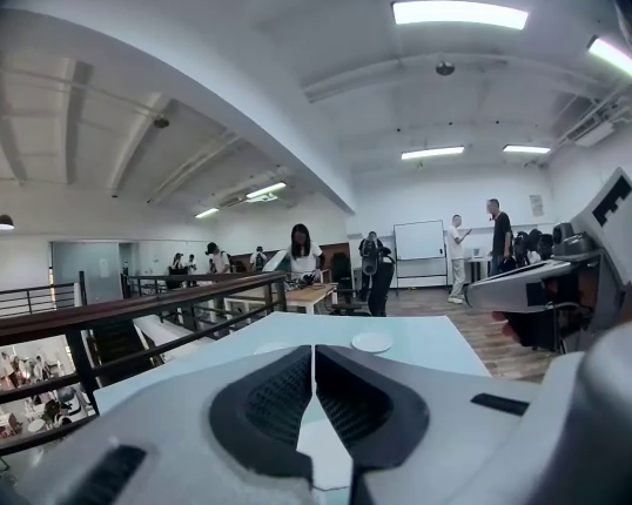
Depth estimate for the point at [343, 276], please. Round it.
455 cm
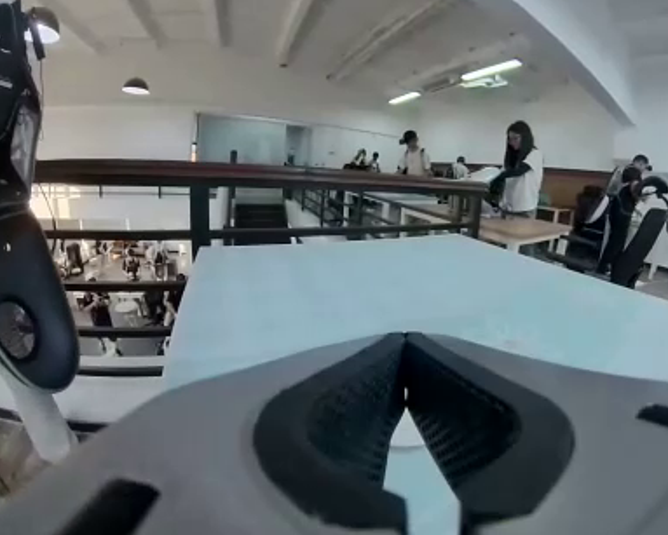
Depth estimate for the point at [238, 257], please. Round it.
70 cm
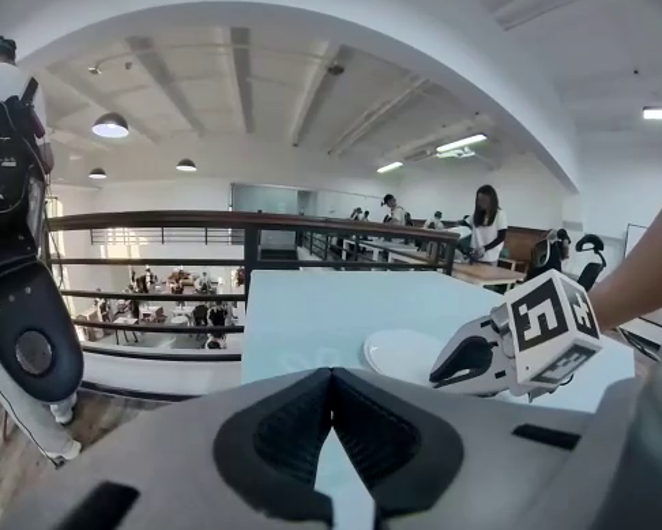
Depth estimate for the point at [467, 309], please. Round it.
58 cm
